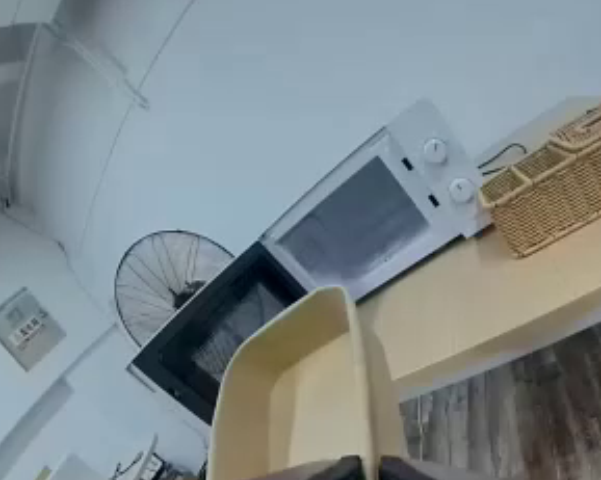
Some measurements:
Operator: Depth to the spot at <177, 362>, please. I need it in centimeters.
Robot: 44.9
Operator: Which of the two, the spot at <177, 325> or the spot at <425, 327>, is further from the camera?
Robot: spot at <177, 325>
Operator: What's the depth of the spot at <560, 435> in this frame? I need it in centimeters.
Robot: 64.2
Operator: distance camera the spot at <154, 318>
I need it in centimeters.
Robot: 171.4
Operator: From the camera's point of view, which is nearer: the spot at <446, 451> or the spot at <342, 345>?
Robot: spot at <342, 345>
